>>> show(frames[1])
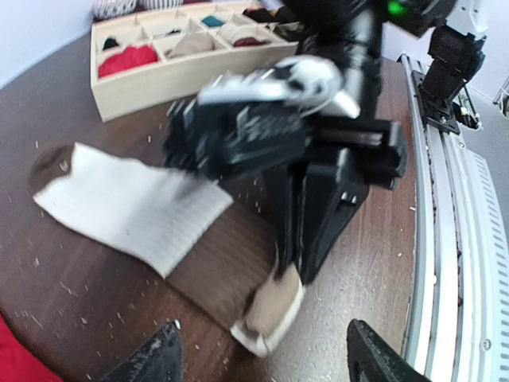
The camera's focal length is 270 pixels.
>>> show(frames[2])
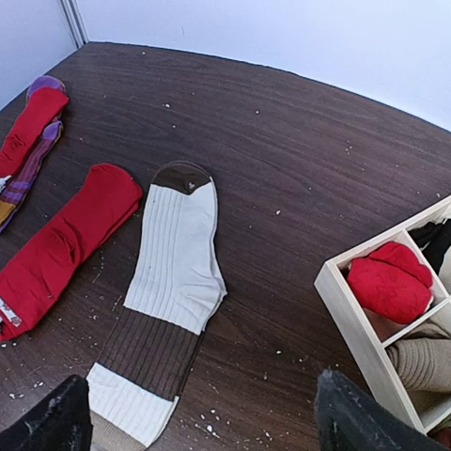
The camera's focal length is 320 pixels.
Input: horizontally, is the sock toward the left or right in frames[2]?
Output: Left
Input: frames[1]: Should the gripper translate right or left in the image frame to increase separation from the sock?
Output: Right
